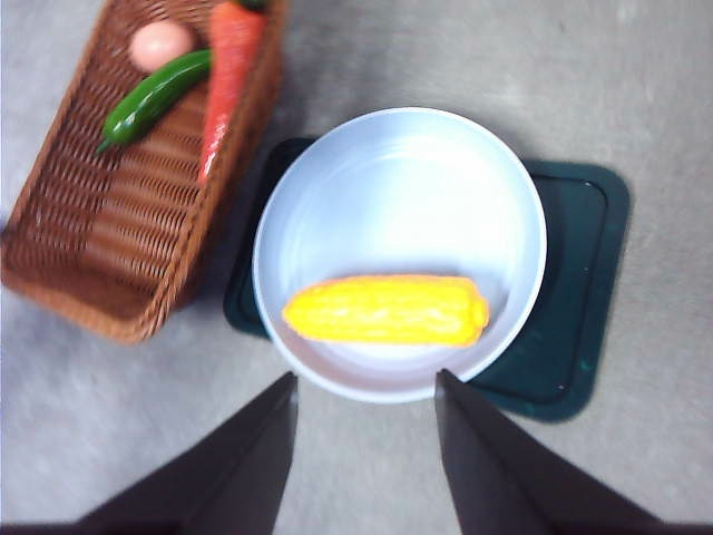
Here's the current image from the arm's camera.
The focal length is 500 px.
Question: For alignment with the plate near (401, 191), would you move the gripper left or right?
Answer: Going by the photo, right.

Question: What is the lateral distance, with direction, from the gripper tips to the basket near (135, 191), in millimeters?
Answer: 204 millimeters left.

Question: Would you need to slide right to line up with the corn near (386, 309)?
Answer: yes

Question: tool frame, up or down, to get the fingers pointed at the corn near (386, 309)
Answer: You'd move down.

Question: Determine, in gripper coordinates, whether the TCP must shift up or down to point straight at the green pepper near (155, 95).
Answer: It's up.

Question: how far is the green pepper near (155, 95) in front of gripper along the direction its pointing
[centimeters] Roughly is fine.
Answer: Estimated 34 centimeters.

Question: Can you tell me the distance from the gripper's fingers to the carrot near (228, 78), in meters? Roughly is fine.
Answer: The carrot near (228, 78) is 0.32 meters away.

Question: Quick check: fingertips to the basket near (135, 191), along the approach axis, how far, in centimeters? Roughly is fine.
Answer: Around 34 centimeters to go.

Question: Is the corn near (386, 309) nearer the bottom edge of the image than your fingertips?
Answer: No.

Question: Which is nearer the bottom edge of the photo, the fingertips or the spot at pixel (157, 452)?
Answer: The spot at pixel (157, 452) is closer to the bottom edge than the fingertips.

